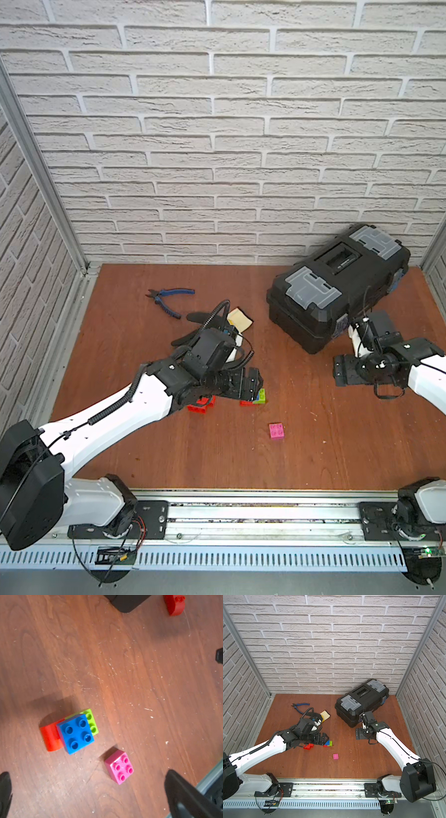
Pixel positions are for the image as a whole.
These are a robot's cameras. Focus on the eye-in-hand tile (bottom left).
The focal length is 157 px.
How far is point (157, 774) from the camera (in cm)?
27.8
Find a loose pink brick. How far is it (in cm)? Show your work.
Location: (120, 768)
Edge pixels: (110, 775), (128, 757)
Span in pixels = sqrt((128 - 110)^2 + (775 - 757)^2) = 25 px
Physical span: about 3.6 cm
Distance from the camera = focal length * physical span / span in pixels = 157 * 3.6 / 25 = 22.6 cm
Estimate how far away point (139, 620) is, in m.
0.307
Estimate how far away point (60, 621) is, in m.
0.241
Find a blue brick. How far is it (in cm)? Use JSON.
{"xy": [74, 732], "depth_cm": 16.9}
